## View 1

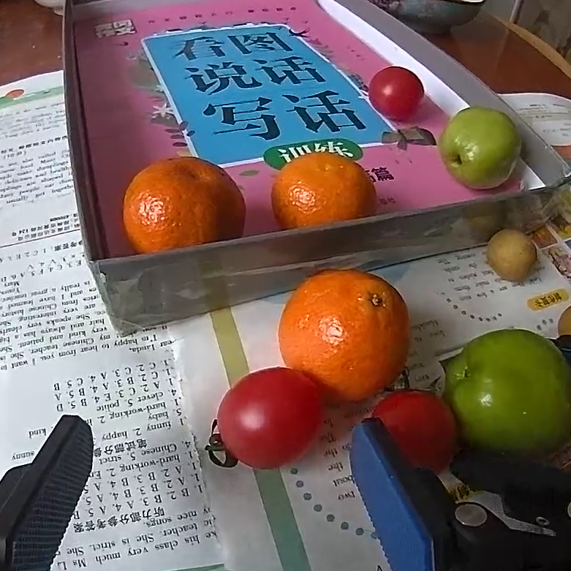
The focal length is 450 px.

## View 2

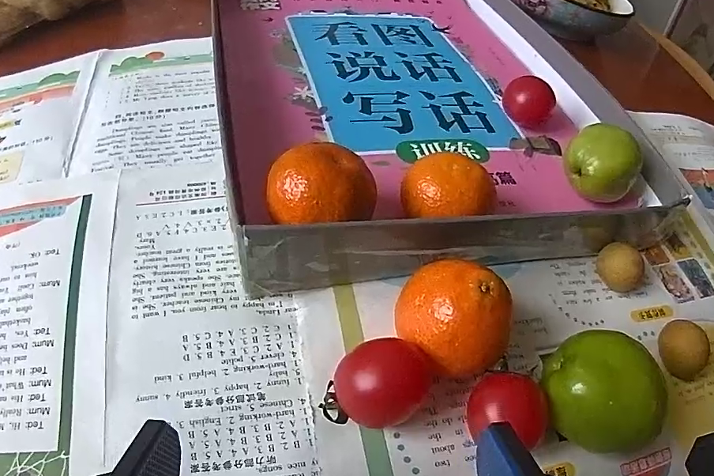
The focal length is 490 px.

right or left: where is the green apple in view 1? right
